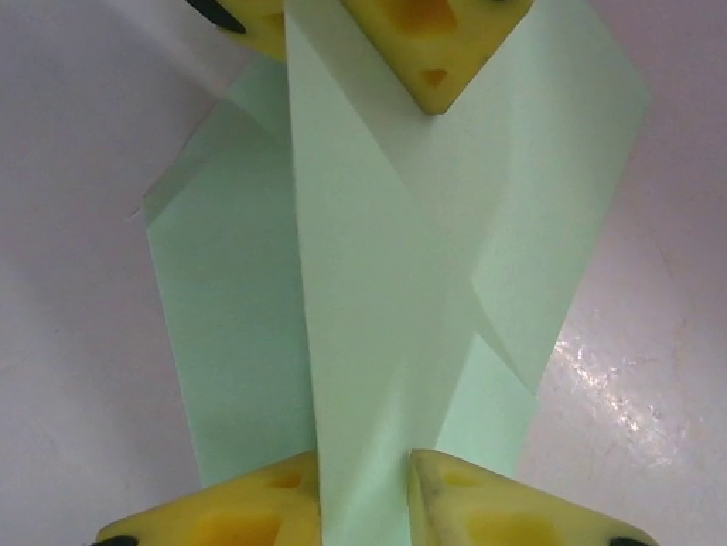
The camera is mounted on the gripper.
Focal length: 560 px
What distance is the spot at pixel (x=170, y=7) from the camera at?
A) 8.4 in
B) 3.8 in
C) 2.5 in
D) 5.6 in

D

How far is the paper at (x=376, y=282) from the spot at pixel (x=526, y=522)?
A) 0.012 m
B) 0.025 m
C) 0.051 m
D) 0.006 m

C

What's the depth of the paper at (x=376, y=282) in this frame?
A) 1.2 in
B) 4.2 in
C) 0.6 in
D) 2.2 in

B

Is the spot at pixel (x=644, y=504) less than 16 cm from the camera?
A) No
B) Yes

B

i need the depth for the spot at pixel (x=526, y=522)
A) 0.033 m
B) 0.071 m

B

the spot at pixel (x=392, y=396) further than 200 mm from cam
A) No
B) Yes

A

